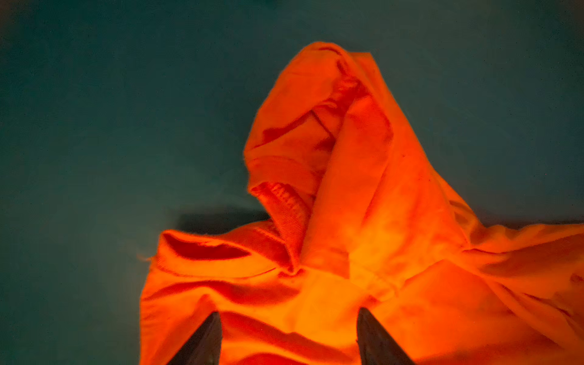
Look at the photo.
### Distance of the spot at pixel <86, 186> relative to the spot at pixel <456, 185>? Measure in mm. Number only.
327

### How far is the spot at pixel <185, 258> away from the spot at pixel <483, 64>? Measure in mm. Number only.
306

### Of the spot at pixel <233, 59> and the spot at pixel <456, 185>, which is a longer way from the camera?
spot at pixel <456, 185>

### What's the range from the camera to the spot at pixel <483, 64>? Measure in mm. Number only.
187

